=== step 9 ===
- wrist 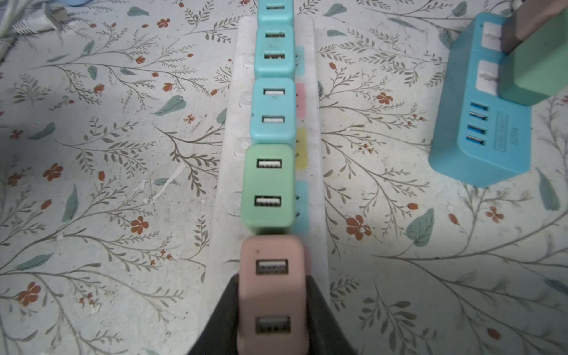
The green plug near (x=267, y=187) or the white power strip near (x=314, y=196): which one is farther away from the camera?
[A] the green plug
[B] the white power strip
B
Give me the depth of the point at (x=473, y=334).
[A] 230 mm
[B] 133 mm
B
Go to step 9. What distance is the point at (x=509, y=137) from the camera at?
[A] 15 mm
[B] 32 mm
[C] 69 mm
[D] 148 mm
D
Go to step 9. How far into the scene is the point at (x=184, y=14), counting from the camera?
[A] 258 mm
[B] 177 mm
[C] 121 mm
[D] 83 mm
A
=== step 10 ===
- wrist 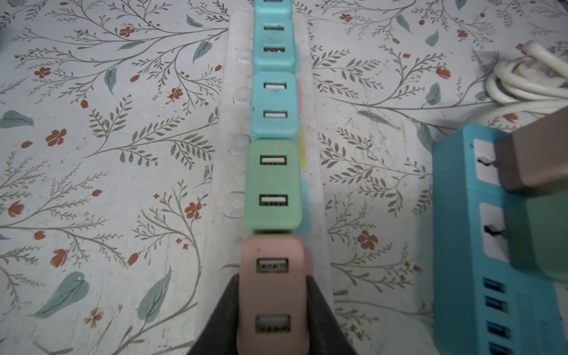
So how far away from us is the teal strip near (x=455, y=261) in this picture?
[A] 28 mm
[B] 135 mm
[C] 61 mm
B
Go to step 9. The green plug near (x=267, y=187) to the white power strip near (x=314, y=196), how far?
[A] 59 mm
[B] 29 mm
A
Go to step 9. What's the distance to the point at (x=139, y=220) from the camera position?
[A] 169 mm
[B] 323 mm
A
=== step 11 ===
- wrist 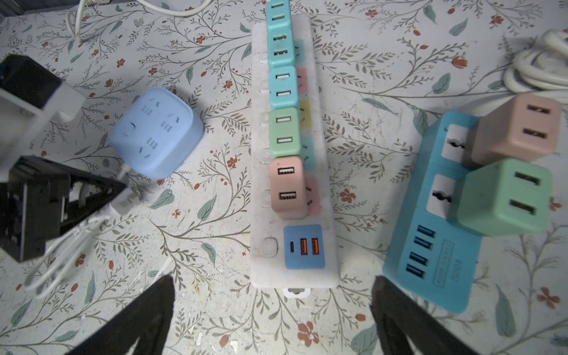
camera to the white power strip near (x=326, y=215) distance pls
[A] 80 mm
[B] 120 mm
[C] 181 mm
C
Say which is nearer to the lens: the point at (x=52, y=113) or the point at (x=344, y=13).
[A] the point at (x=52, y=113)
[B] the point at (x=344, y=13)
A
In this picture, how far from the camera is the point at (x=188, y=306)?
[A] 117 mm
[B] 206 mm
B
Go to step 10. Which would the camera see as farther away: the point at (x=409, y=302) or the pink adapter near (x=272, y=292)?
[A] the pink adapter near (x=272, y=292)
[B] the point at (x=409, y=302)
B
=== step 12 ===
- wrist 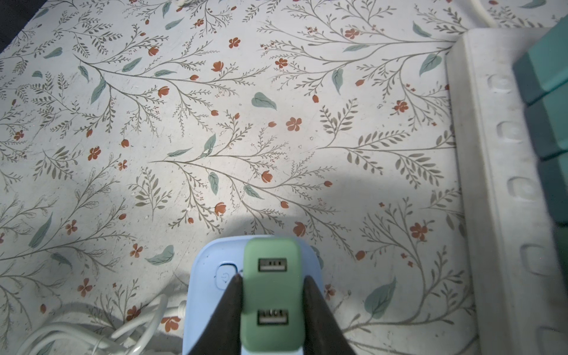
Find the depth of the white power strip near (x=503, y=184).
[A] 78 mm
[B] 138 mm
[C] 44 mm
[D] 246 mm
B
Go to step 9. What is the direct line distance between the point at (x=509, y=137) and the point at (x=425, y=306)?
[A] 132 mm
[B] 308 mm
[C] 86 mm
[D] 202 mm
A
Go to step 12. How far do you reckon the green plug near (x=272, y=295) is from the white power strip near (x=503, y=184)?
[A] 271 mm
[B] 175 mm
B
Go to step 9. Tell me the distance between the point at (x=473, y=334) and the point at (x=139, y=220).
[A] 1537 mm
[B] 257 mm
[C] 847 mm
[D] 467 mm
B
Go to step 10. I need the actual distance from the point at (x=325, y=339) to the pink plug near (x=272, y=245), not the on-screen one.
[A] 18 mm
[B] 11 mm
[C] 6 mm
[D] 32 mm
D
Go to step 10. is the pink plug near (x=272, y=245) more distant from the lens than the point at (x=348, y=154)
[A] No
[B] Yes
A
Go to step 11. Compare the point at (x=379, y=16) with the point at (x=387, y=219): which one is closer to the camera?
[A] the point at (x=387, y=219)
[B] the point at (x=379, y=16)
A
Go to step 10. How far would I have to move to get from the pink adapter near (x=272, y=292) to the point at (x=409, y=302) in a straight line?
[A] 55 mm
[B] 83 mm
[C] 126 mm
C
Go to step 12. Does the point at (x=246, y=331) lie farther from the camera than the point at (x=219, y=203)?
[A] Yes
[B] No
B
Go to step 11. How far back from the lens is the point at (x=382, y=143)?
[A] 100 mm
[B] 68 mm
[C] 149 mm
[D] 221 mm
D
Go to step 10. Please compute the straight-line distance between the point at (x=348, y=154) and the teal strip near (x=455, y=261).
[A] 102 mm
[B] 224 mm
A
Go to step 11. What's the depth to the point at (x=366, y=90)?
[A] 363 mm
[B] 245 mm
B
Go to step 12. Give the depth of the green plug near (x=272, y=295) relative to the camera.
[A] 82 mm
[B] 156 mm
A
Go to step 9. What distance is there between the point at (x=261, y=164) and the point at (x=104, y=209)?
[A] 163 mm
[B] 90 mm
A
